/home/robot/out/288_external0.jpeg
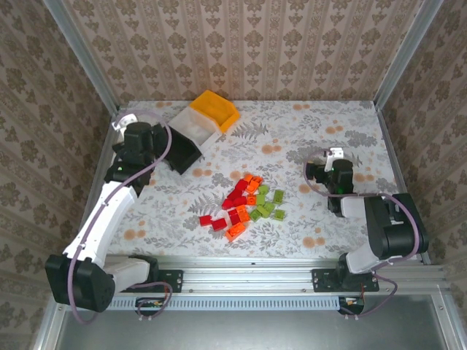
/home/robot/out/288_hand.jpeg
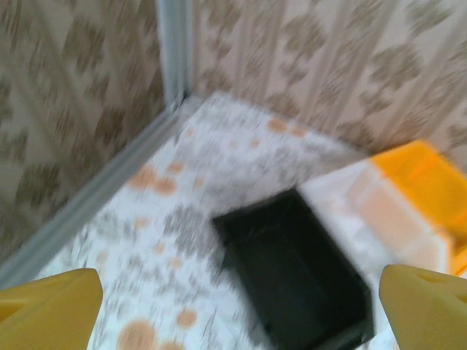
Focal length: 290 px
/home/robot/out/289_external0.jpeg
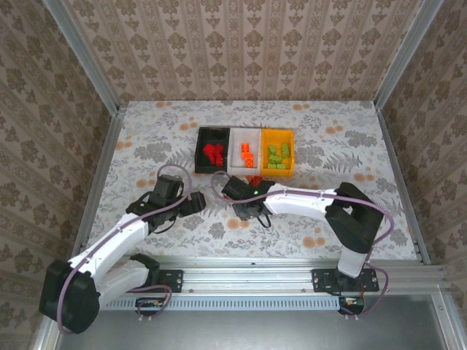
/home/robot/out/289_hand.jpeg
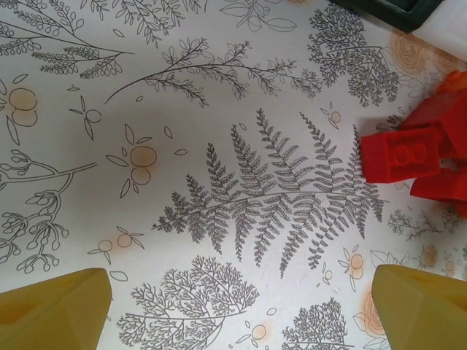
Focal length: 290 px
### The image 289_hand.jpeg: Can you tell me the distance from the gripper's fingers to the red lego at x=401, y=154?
Measured from the fingertips, the red lego at x=401, y=154 is 14.5 cm away.

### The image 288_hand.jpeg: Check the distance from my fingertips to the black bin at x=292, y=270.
From the end effector fingertips to the black bin at x=292, y=270 it is 29.9 cm.

